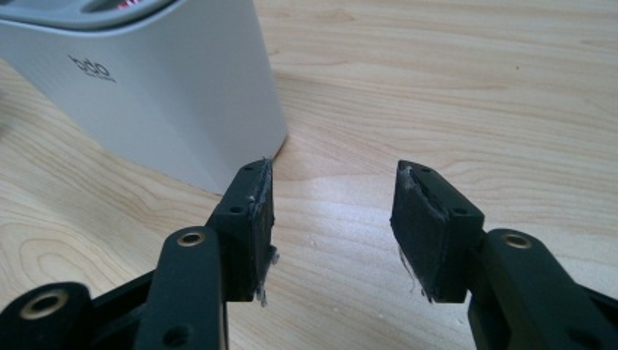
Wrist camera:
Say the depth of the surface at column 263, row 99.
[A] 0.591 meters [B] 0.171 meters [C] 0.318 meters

B

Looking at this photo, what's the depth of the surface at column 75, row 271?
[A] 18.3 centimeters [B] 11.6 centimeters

A

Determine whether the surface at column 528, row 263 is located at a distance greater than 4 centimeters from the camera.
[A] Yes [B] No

A

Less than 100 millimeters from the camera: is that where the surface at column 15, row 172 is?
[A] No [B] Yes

A

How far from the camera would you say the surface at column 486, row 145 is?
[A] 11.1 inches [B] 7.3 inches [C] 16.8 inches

B

